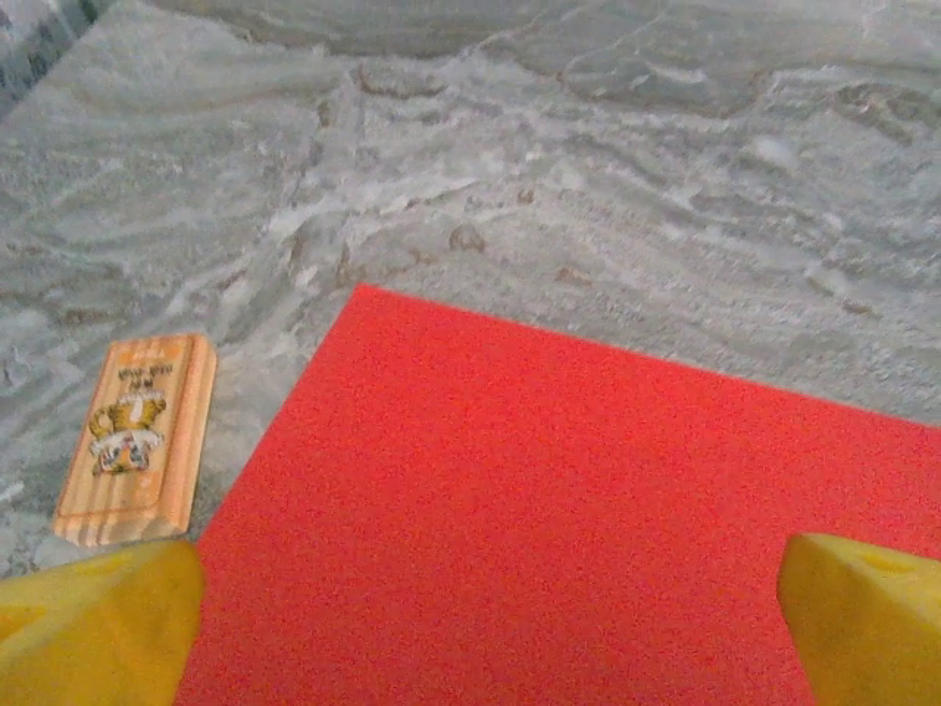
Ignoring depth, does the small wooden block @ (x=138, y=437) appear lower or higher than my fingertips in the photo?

higher

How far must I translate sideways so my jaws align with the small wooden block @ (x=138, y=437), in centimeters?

left by 9.7

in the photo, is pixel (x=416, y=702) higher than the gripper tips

no

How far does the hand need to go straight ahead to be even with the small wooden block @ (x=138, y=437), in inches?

2.5

